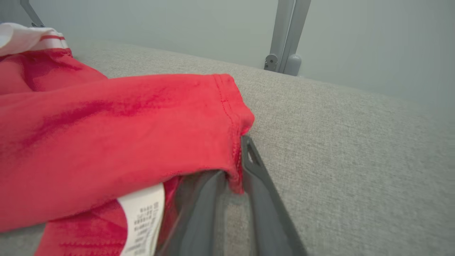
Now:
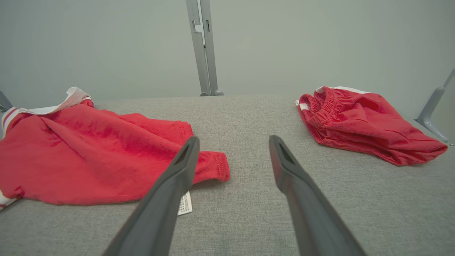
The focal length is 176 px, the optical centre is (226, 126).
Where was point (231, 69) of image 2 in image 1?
[330, 27]
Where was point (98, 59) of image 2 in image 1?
out of view
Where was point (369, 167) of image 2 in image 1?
out of view
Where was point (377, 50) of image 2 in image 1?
out of view
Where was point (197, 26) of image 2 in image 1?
out of view
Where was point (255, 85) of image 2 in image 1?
[358, 62]
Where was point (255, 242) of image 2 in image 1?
out of view
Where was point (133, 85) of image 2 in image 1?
[176, 24]
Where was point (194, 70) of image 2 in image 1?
[270, 17]
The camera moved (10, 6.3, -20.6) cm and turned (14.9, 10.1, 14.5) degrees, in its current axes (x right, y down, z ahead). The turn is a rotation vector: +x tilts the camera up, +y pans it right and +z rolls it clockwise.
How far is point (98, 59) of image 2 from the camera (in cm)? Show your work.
Same point in image 1: out of view, so can't triangulate
Depth by eye: about 68.8 cm
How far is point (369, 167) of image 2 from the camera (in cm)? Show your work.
Same point in image 1: out of view, so can't triangulate
Depth by eye: about 21.4 cm
